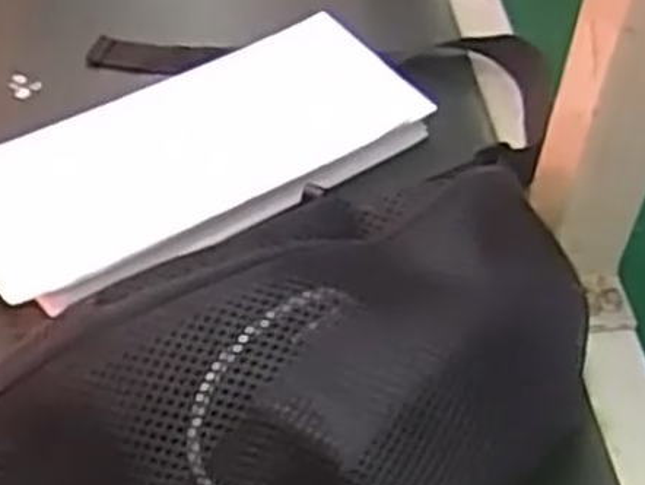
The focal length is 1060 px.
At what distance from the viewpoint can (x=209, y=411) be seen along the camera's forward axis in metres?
0.366

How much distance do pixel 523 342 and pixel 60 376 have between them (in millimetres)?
175

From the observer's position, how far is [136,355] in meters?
0.373

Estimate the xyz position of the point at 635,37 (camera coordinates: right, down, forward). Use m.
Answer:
(0.118, -0.077, 0.400)

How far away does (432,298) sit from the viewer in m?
0.408

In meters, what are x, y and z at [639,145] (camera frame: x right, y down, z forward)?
(0.132, -0.040, 0.438)

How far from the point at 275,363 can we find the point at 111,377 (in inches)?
2.22

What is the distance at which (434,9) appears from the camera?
653 mm

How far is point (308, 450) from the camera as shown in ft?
1.215

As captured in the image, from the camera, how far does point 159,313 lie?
0.379m

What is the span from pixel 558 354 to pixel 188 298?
14.8 centimetres

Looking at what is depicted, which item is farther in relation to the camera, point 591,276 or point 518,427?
point 591,276

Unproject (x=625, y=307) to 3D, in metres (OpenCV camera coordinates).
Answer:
(0.142, 0.030, 0.486)

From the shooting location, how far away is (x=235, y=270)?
39.3 cm

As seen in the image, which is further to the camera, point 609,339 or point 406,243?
point 609,339

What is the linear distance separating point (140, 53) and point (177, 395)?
0.296 meters

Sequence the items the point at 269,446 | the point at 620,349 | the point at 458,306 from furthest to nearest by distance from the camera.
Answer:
the point at 620,349
the point at 458,306
the point at 269,446

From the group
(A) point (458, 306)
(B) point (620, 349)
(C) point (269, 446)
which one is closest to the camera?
(C) point (269, 446)

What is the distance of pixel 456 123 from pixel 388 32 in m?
0.094

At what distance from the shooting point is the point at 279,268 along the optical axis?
39.7cm

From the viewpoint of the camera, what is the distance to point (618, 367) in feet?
1.525
